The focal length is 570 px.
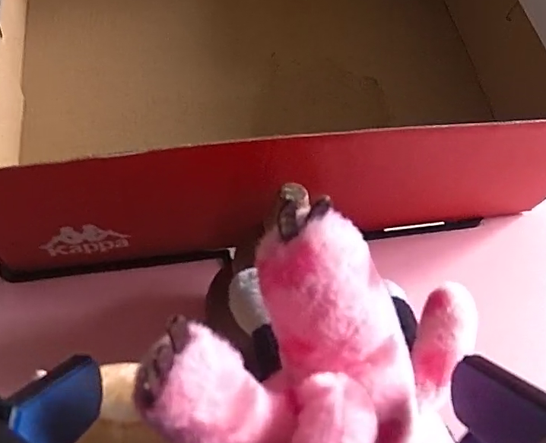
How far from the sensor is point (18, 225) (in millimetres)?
225

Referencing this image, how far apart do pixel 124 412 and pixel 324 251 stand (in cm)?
8.0

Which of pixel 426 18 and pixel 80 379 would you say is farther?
pixel 426 18

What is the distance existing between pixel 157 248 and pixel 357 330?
0.169 meters

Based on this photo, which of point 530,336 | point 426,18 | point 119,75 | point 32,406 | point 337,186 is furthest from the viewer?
point 426,18

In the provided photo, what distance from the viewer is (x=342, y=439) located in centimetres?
11.2

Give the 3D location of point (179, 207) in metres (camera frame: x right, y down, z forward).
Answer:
(-0.039, -0.006, 0.238)

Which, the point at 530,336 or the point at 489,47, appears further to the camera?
the point at 489,47

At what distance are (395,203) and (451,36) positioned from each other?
18.2 centimetres

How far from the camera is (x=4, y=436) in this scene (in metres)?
0.079

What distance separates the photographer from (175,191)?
0.223 m

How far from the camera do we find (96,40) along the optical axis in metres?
0.342

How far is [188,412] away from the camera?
0.106 metres

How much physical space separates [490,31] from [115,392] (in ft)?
1.084

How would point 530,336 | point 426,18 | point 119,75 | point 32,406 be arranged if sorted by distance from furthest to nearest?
point 426,18 → point 119,75 → point 530,336 → point 32,406

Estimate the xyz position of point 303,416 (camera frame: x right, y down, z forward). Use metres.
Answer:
(0.006, 0.043, 0.118)

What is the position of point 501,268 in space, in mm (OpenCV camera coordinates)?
(134, 28, 314)

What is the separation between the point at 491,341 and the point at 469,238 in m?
0.068

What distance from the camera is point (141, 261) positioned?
0.951 feet

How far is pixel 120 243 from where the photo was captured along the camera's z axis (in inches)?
10.50

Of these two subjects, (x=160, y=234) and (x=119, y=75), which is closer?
(x=160, y=234)

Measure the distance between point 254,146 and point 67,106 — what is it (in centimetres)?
17.0

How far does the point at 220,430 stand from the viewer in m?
0.112
